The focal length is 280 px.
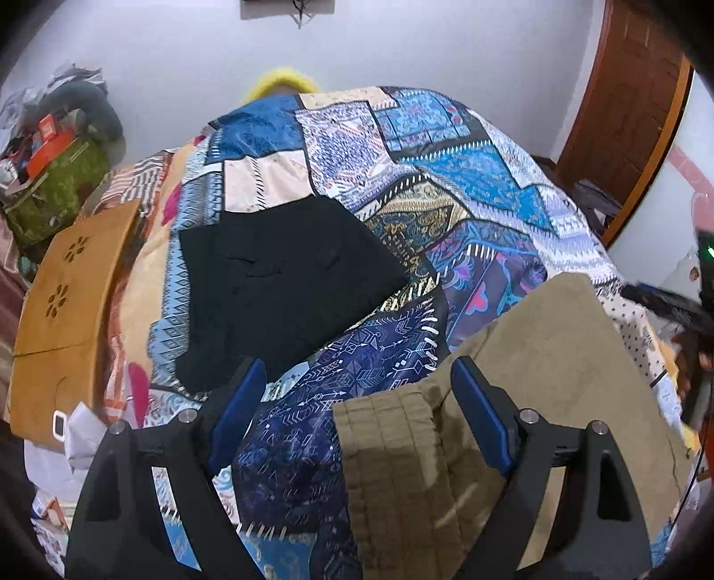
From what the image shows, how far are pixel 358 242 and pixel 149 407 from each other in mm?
302

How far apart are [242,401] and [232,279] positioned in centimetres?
25.6

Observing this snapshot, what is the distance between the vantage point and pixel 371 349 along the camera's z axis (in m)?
0.22

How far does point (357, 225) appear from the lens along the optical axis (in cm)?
34.6

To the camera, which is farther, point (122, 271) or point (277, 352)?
point (122, 271)

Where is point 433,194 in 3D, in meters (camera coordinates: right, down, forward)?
(0.096, -0.118, 0.325)

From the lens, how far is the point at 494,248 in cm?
25.4

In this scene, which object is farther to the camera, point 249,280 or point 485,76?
point 485,76

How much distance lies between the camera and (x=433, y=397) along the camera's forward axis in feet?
0.42

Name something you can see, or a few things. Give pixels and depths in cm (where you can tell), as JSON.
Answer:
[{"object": "patchwork bed cover", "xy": [357, 170], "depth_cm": 44.0}, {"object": "folded black garment", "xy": [286, 286], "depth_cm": 30.7}, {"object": "wooden lap table", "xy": [67, 312]}]

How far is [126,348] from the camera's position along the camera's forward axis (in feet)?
0.75

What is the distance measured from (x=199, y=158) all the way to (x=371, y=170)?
343mm

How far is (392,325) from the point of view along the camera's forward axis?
0.24m

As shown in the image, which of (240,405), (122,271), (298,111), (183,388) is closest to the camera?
(240,405)

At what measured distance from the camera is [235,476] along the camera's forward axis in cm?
16.5

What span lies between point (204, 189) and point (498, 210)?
439mm

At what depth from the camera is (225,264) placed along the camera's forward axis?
318mm

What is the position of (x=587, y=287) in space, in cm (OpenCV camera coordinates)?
(18.6, 0.0, 16.6)
